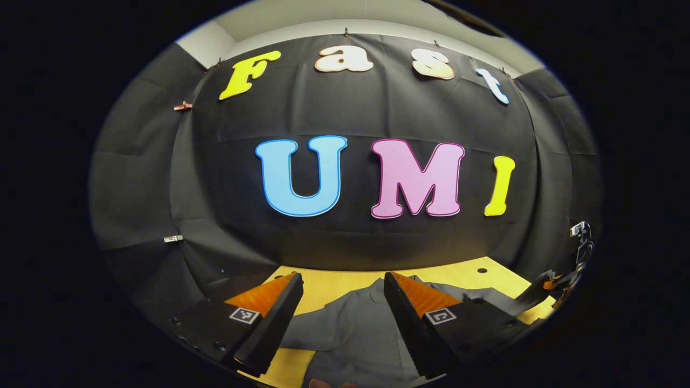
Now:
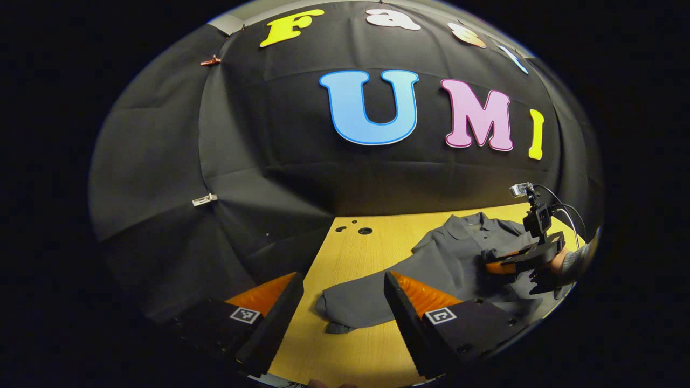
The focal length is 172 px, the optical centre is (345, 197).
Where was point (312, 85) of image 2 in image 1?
[250, 154]
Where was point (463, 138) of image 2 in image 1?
[392, 209]
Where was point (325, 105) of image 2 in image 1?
[259, 176]
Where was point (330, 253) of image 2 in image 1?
hidden
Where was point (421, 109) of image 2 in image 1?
[346, 179]
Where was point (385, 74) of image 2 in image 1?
[312, 143]
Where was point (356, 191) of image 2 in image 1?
[289, 249]
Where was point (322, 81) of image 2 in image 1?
[257, 150]
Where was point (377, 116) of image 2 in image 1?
[302, 189]
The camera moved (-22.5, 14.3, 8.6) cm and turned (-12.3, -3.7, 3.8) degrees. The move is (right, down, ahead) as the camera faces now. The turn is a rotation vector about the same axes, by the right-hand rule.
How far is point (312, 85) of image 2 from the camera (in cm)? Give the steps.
Match in image 1: (250, 154)
Lens distortion: too large to triangulate
Depth ~ 45.9 cm
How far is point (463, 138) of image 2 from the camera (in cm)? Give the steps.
Match in image 1: (392, 209)
Lens distortion: too large to triangulate
Depth ~ 48.5 cm
